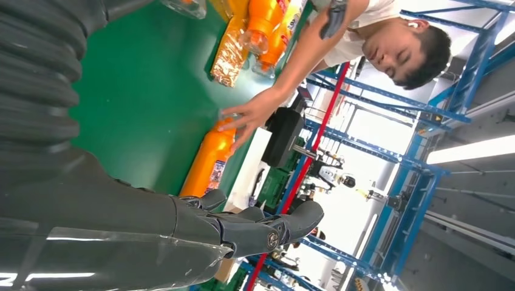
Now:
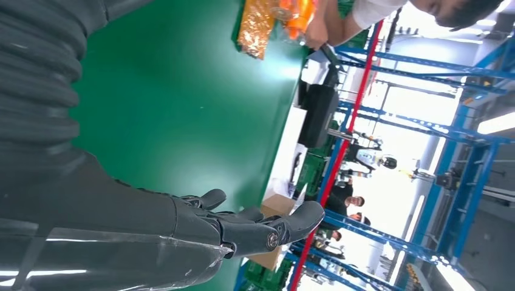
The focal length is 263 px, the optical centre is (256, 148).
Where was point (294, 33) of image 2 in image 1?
[265, 67]
